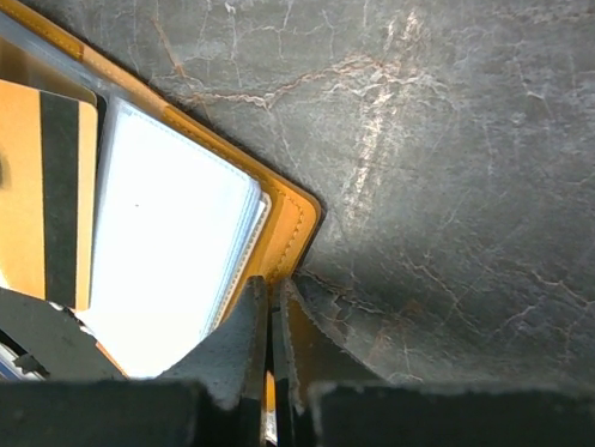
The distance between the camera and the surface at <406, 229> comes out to 0.130 meters.
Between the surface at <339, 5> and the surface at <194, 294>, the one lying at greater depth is the surface at <194, 294>.
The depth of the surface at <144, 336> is 0.180 meters.
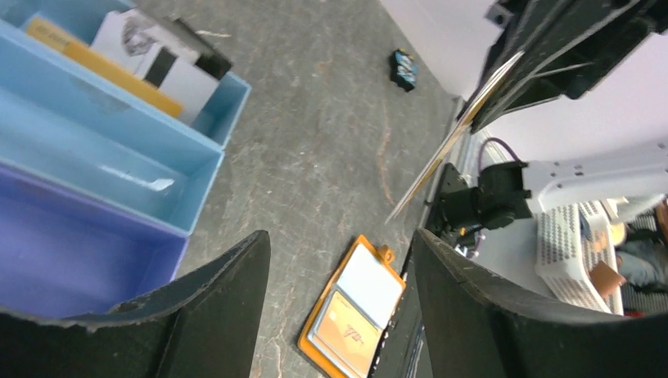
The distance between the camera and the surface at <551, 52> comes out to 0.159 meters.
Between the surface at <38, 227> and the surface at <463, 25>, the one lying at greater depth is the surface at <463, 25>.
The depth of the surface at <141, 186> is 0.305 meters.
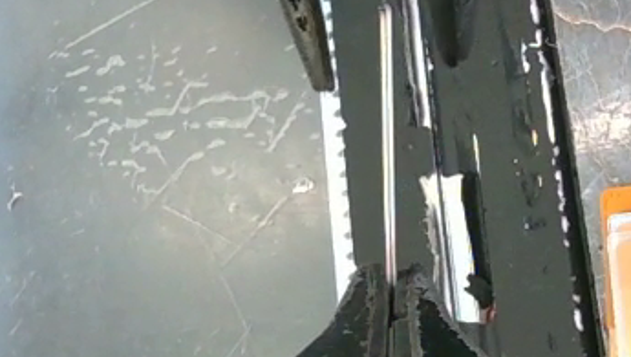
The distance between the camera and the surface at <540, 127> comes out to 0.348 meters.
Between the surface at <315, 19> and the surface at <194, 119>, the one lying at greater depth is the surface at <194, 119>.
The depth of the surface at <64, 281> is 0.555 meters.
